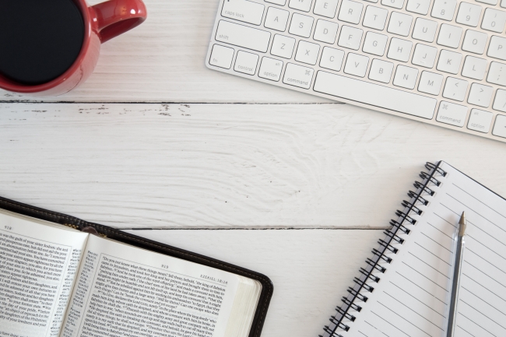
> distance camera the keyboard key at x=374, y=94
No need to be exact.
51 cm.
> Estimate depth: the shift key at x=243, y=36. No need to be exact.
50 cm.
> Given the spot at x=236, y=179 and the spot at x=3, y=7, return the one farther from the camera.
The spot at x=236, y=179.
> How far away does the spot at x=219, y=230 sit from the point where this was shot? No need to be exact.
52 cm.
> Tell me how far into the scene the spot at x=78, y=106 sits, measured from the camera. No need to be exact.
52 cm.
